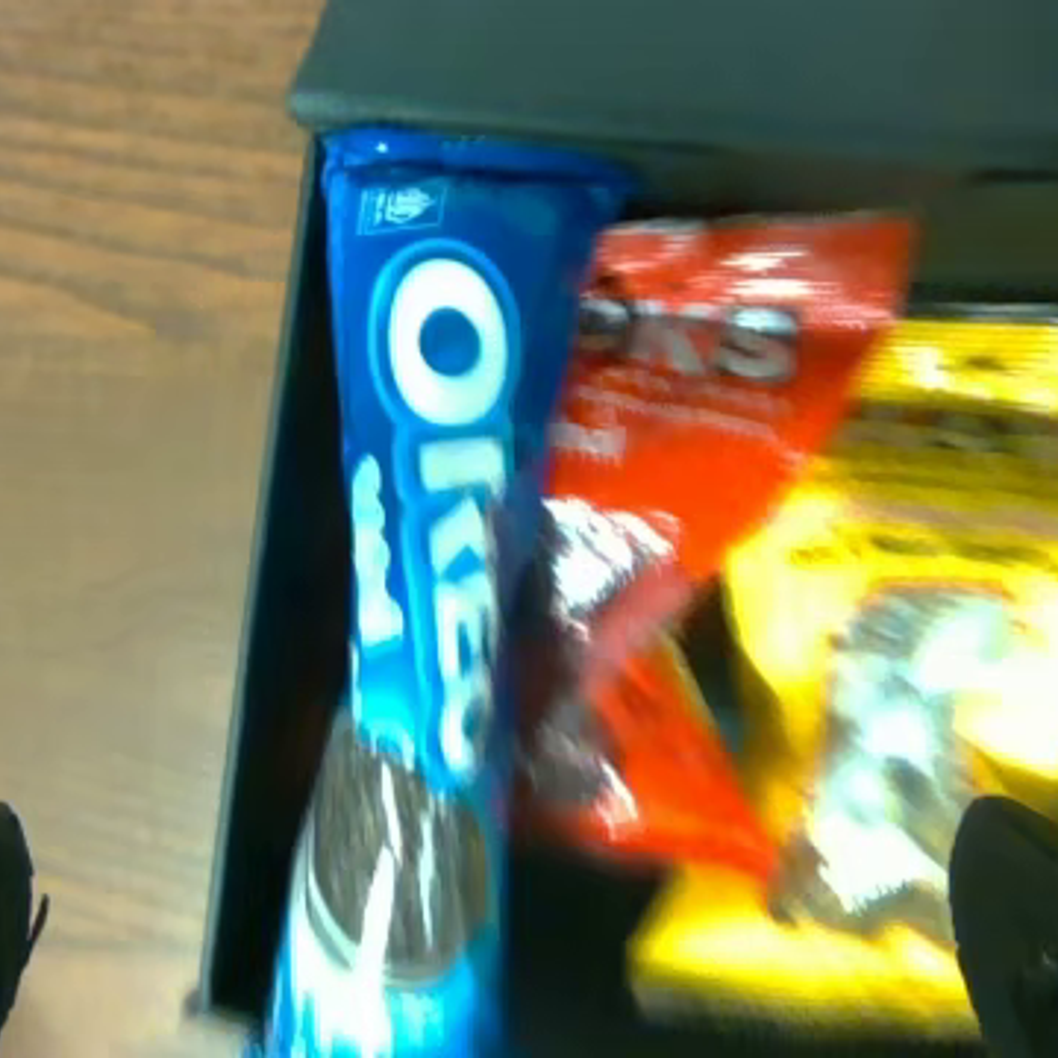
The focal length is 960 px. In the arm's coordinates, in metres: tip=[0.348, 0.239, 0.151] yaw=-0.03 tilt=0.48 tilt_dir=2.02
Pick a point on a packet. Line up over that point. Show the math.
Packet: at (965, 586)
Going straight down, the gripper lands at: (592, 697)
Offset right in the image ~ 0.071 m
Offset up in the image ~ 0.022 m
Image right, in the arm's axes = (cos(yaw), sin(yaw)) = (cos(-0.03), sin(-0.03)) = (1.000, -0.030)
Image up, in the arm's axes = (-sin(yaw), cos(yaw)) = (0.030, 1.000)
Move = offset right * image right + offset up * image up = 0.071 * (1.000, -0.030) + 0.022 * (0.030, 1.000) = (0.072, 0.020) m
Goal = tip + move = (0.348, 0.239) + (0.072, 0.020) = (0.420, 0.259) m
Length of the move = sqrt(0.072**2 + 0.020**2) = 0.075 m
Lined up already (within 0.02 m)? 0.075 >= 0.02, so no
